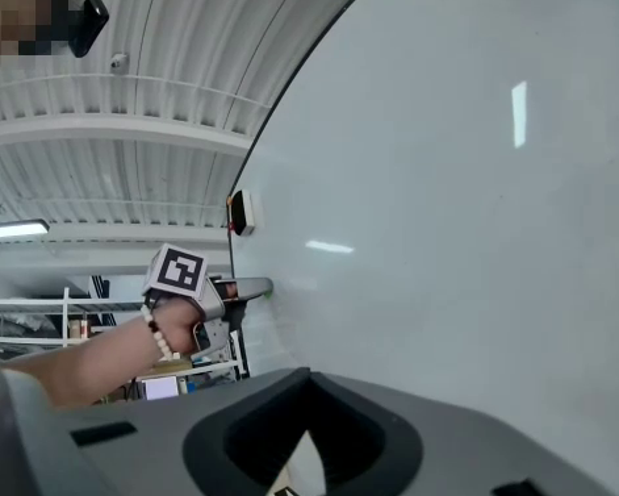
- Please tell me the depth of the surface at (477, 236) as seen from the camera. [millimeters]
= 122
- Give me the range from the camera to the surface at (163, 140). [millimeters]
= 1322
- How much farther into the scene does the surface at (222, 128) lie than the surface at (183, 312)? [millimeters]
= 1410
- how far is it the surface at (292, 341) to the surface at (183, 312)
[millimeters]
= 175
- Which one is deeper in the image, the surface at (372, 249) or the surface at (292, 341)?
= surface at (292, 341)
